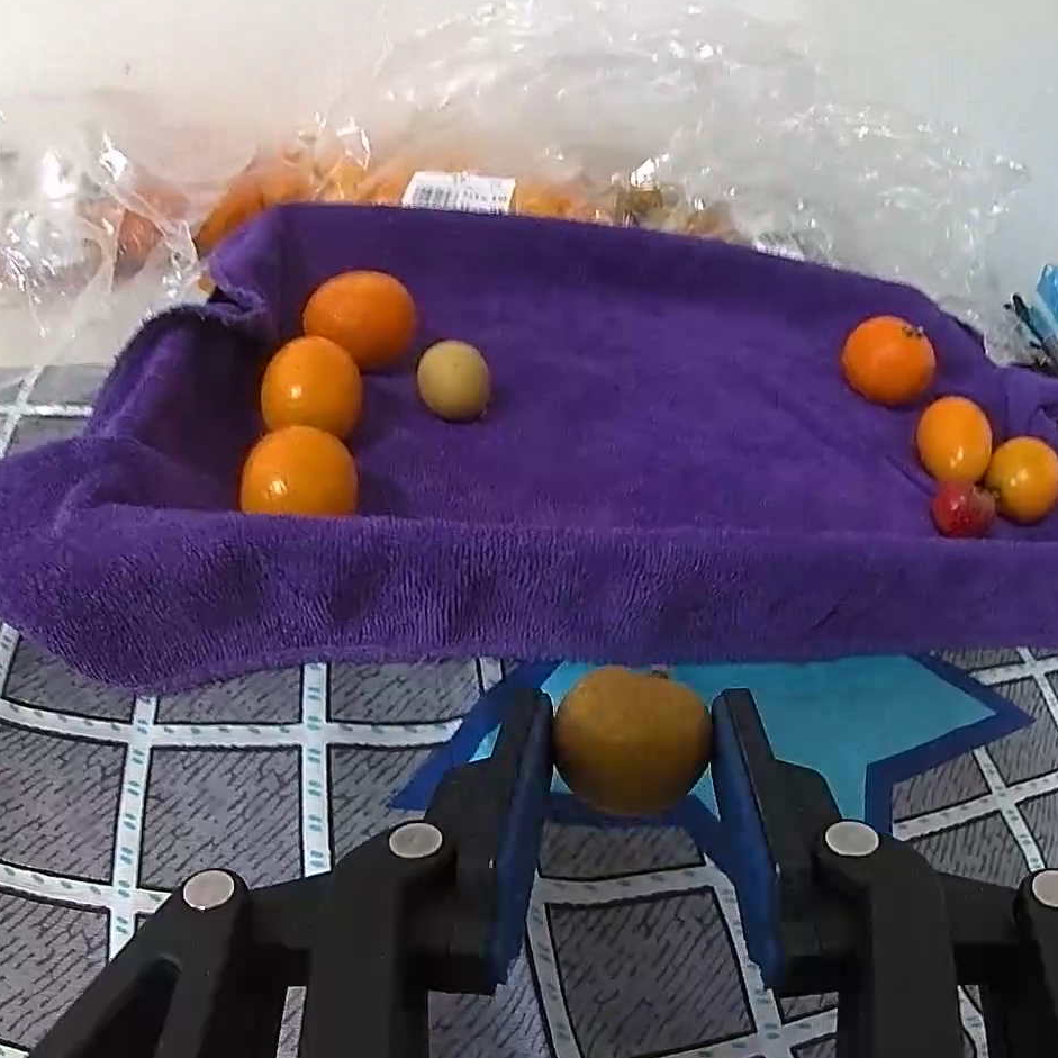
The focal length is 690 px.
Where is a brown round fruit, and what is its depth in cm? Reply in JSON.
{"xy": [631, 734], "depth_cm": 10.8}
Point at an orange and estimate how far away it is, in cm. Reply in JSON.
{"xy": [362, 313], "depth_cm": 20.9}
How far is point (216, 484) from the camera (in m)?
0.160
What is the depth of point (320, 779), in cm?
12.7
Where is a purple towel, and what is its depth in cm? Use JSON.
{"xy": [675, 480], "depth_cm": 21.8}
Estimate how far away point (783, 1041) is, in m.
0.105
